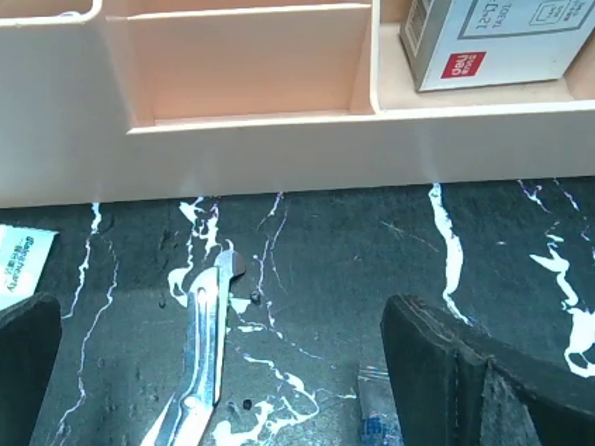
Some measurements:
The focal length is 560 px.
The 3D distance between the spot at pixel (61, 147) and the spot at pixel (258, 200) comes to 75 mm.
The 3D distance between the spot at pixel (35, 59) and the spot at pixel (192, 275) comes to 89 mm.
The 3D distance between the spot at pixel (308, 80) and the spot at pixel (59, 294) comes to 119 mm.
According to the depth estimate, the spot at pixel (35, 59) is 145 mm from the camera.
